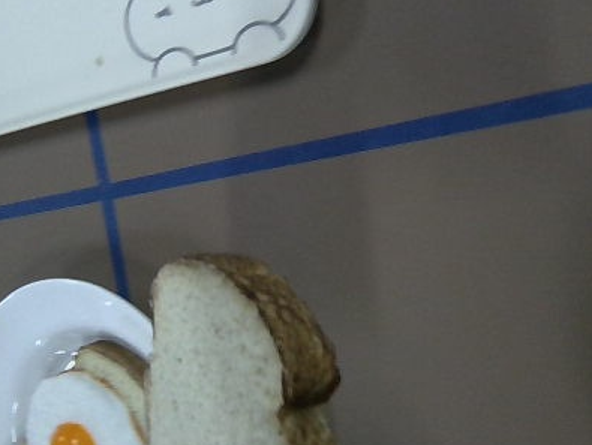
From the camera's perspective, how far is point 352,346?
0.355 meters

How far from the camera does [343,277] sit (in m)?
0.353

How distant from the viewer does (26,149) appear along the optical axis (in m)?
0.455

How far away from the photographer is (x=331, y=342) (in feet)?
1.183

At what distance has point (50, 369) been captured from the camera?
1.469 ft

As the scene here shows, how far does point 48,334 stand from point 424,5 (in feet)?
0.982

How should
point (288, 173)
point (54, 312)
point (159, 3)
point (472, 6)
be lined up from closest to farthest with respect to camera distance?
point (472, 6)
point (288, 173)
point (159, 3)
point (54, 312)

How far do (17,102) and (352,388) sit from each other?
0.942 ft

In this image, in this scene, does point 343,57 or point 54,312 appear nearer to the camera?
point 343,57

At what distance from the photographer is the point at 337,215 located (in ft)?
1.150

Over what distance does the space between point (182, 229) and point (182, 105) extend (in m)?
0.072

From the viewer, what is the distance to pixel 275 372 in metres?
0.149

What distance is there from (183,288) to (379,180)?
18.1 centimetres

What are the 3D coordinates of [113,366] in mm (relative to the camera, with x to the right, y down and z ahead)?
(-108, 85, 406)

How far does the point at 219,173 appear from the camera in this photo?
382mm

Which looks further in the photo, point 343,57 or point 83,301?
point 83,301

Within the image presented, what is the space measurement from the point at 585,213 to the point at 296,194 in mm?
136

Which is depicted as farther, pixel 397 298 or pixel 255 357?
pixel 397 298

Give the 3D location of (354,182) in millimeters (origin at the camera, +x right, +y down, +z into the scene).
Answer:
(29, -20, 344)

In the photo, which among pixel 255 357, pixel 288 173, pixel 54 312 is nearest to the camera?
pixel 255 357

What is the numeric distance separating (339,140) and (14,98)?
9.48 inches

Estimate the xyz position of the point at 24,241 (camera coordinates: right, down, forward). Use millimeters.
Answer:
(-187, 14, 467)

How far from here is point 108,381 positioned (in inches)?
16.16
